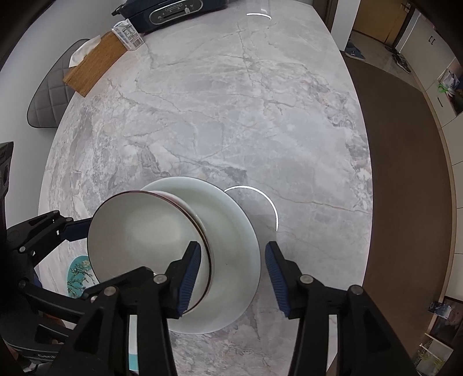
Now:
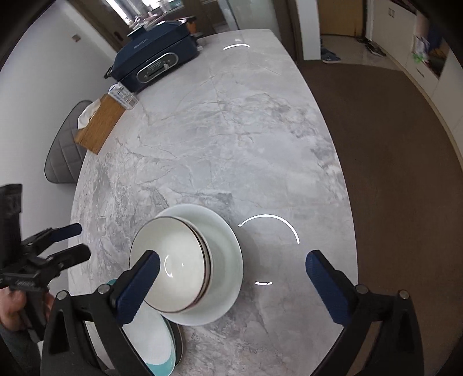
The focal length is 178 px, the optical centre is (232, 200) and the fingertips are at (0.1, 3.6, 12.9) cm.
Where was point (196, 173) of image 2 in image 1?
[202, 135]
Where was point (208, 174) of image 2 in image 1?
[218, 140]
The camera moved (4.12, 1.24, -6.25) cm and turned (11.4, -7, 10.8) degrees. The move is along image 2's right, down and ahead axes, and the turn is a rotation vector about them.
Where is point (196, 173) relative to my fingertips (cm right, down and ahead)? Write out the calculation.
In image 1: (202, 135)
Lens distortion: small
Corrected for the turn = (202, 135) rotated by (-11.4, 7, -10.8) degrees = (217, 178)
Disparity in x = 217 - 196 = 21 px
Pixels from centre = 217 - 232 = -15 px
Depth = (focal length * move right - pixels from centre * move ahead) / disparity = (178 * 4.12 - (-15) * (-6.25)) / 21 = (733.36 - 93.75) / 21 = 639.61 / 21 = 30.5 cm
Right of the camera ~ -6.4 cm
Down from the camera ~ -4.7 cm
From the fingertips = (right, down, depth) - fingertips = (-6.4, -4.7, 30.5) - (0.1, 3.6, 12.9) = (-6.5, -8.3, 17.6) cm
Is that point where the fingertips would close? no
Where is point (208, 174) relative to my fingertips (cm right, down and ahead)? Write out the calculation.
In image 1: (218, 140)
Lens distortion: small
Corrected for the turn = (218, 140) rotated by (-11.4, 7, -10.8) degrees = (233, 179)
Disparity in x = 233 - 208 = 25 px
Pixels from centre = 233 - 232 = 1 px
Depth = (focal length * move right - pixels from centre * move ahead) / disparity = (178 * 4.12 - 1 * (-6.25)) / 25 = (733.36 - (-6.25)) / 25 = 739.61 / 25 = 29.6 cm
Right of the camera = (x - centre x) * depth / focal length = (208 - 232) * 29.6 / 178 = -4.0 cm
Down from the camera = (y - centre y) * depth / focal length = (174 - 200) * 29.6 / 178 = -4.3 cm
From the fingertips = (right, down, depth) - fingertips = (-4.0, -4.3, 29.6) - (0.1, 3.6, 12.9) = (-4.1, -7.9, 16.7) cm
Is that point where the fingertips would close? no
